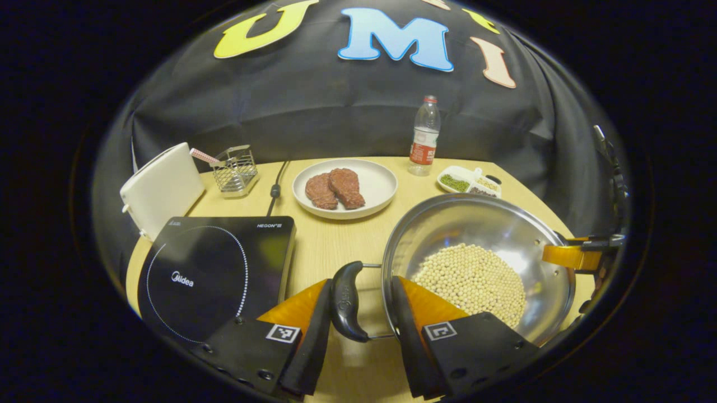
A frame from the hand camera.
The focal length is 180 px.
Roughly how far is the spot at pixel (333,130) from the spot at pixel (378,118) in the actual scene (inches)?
about 5.6 inches
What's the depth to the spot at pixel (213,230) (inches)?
about 7.6 inches
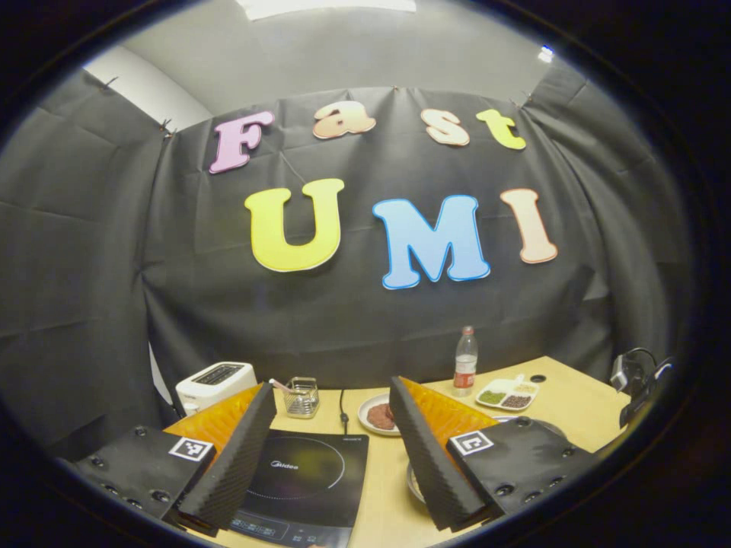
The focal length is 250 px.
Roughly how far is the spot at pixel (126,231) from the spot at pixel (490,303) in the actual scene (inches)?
about 55.7 inches
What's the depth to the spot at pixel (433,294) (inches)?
about 30.5 inches
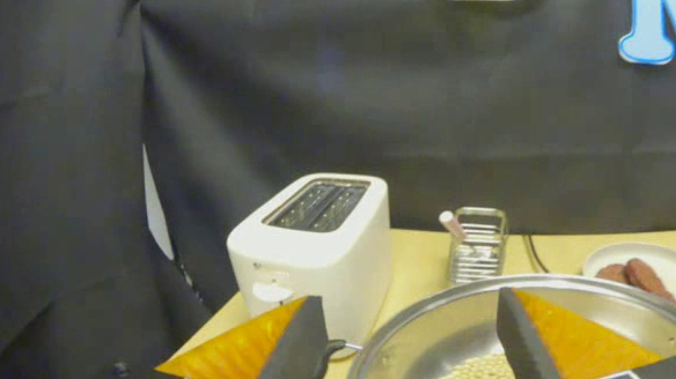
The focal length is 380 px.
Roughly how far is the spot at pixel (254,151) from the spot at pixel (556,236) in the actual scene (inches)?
about 24.4 inches
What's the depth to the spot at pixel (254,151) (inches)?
about 28.3 inches
